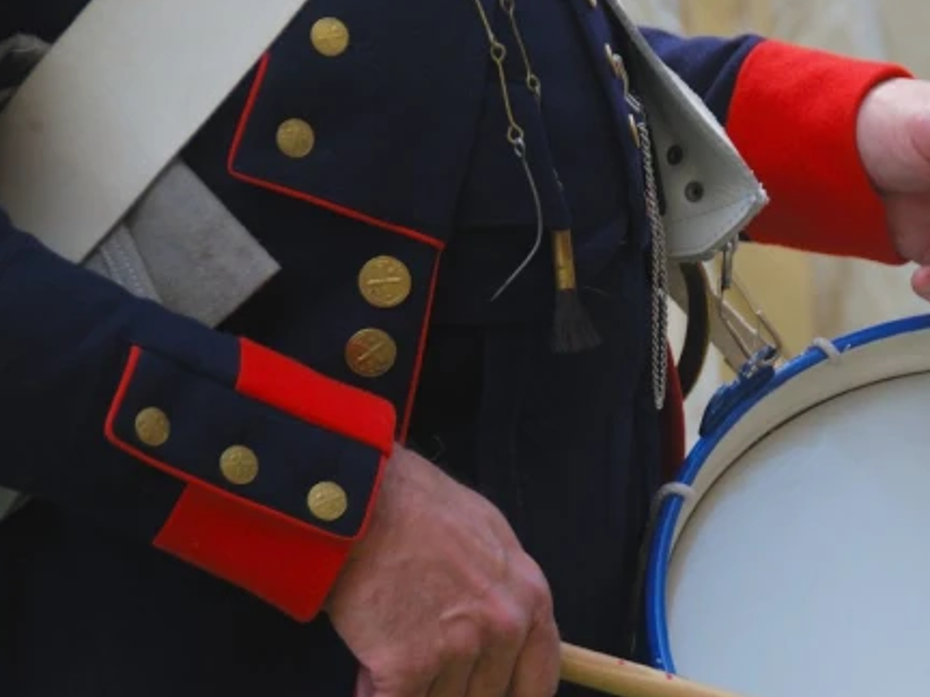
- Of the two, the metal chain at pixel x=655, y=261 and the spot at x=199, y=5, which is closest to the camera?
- The spot at x=199, y=5.
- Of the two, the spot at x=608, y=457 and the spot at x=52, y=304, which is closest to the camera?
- The spot at x=52, y=304.
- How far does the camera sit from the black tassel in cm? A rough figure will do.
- ~134 cm.
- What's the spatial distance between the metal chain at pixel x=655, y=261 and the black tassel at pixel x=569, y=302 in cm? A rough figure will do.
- ~12 cm.
